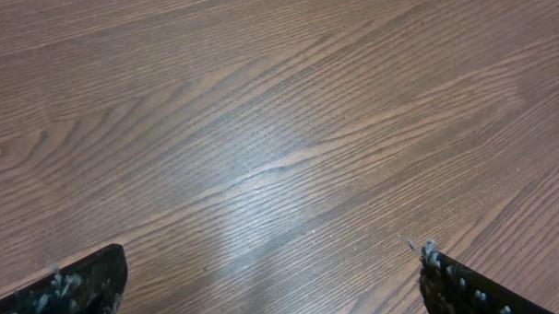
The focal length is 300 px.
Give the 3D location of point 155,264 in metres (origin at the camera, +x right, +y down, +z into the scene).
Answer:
(-0.115, 0.100, 0.275)

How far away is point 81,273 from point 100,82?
0.961ft

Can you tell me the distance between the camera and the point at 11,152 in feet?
0.908

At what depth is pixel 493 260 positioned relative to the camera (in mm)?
343

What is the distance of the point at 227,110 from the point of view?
328 mm

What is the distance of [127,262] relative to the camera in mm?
271

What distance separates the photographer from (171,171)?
30.0cm

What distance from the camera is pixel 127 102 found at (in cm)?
30.9

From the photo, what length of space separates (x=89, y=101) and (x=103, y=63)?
4.5 centimetres

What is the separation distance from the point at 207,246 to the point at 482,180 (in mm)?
335

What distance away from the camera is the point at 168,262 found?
0.278 meters

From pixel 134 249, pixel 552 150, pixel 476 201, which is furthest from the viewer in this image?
pixel 552 150

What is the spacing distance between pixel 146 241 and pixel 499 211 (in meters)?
0.401

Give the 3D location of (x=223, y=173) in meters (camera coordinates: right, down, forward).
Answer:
(-0.057, 0.017, 0.309)

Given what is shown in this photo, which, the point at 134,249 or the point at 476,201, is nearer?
the point at 134,249

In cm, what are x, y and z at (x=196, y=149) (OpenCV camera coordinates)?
(-8.6, -0.8, 31.0)

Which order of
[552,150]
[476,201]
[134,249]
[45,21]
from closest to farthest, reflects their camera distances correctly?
1. [134,249]
2. [45,21]
3. [476,201]
4. [552,150]

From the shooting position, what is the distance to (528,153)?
15.43 inches

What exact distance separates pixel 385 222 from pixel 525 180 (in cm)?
20.9

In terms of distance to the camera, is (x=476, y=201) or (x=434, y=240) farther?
(x=476, y=201)

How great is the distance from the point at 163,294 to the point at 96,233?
83mm

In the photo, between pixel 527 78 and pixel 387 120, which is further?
pixel 527 78

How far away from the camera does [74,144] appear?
0.948 feet
